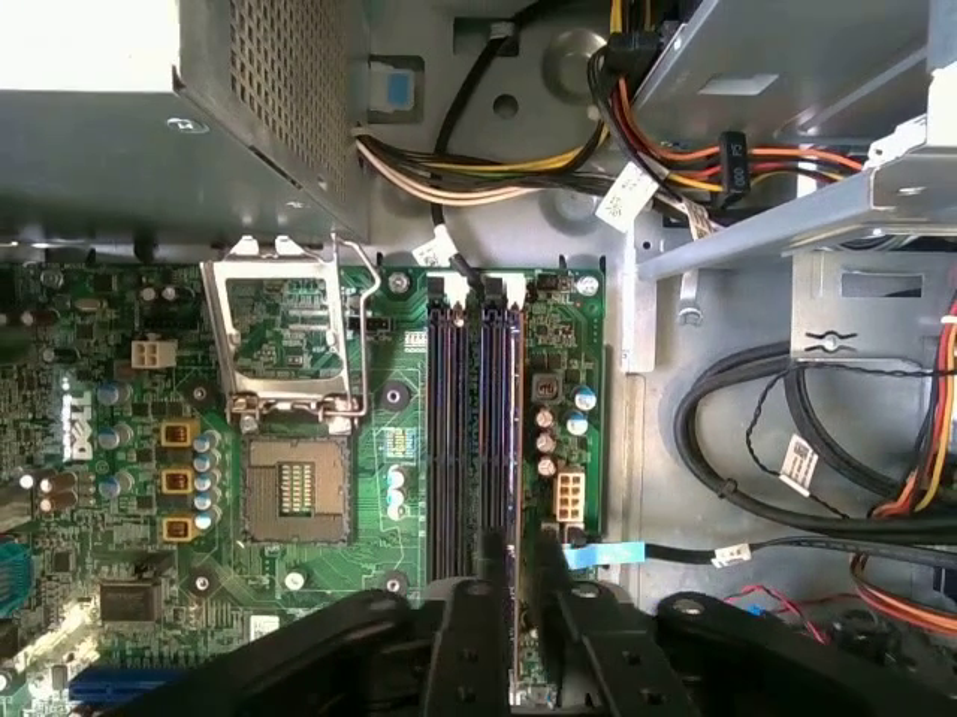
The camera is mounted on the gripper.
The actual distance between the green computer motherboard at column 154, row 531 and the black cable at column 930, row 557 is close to 292 mm.
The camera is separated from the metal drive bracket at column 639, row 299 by 232 mm.
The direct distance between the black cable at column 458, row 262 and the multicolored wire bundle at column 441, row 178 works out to 32 mm.
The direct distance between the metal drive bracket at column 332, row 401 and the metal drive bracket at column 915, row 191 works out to 184 mm.
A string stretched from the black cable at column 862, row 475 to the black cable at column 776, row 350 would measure 54 mm.
